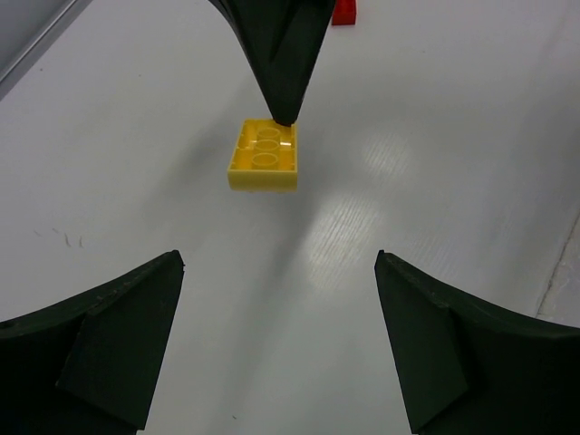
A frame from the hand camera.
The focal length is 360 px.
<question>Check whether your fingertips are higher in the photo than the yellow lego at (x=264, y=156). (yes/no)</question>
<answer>No.</answer>
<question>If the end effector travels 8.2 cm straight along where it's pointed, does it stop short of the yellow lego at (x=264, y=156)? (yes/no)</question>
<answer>No.</answer>
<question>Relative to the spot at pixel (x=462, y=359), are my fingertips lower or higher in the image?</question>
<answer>In the image, the fingertips appear higher than the spot at pixel (x=462, y=359).</answer>
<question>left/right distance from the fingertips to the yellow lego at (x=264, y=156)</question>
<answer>Something like 0.7 cm left.</answer>
